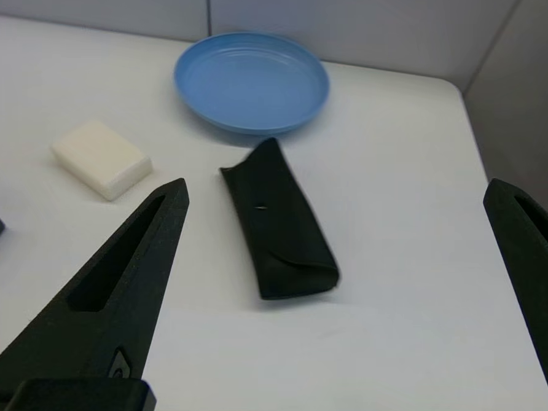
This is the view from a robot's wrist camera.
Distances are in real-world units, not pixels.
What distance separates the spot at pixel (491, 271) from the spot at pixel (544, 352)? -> Approx. 36.2 cm.
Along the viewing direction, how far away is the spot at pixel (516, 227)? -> Approx. 10.2 cm.
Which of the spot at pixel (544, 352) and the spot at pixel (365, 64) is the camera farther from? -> The spot at pixel (365, 64).
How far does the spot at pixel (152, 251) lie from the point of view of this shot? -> Approx. 9.9 cm.
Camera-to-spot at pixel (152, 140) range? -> Approx. 47.8 cm.
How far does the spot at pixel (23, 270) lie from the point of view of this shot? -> Approx. 36.3 cm.
